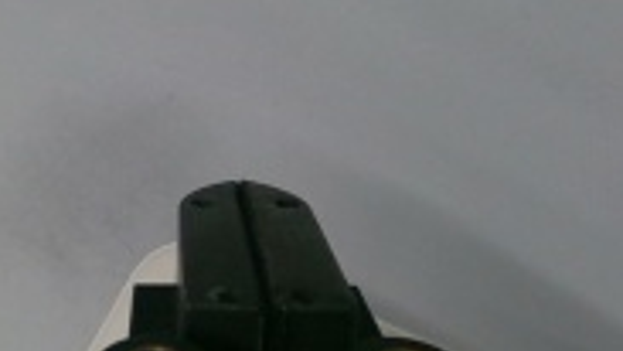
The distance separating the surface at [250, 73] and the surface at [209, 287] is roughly 123 millimetres.
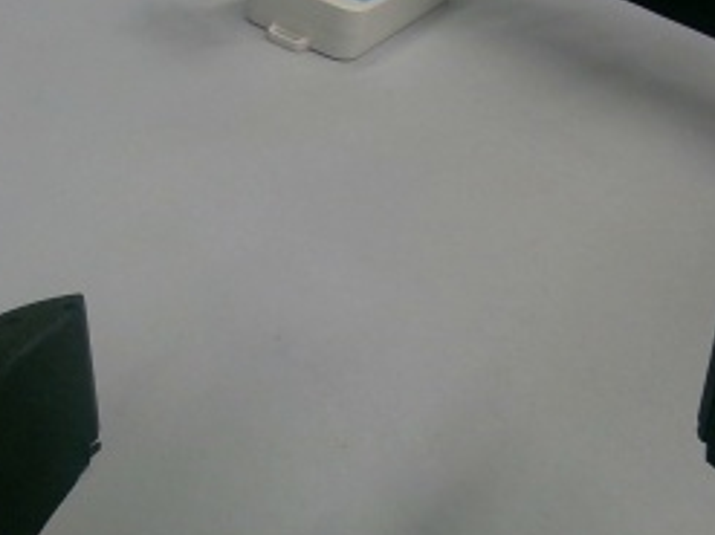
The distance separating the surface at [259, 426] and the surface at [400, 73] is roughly 231 millimetres.
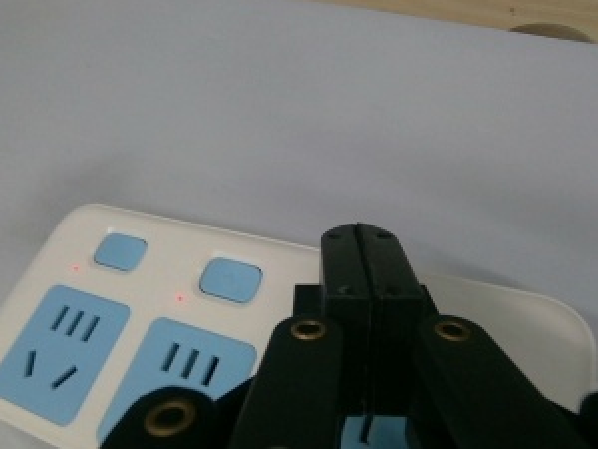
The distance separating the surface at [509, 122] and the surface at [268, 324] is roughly 119 millimetres.
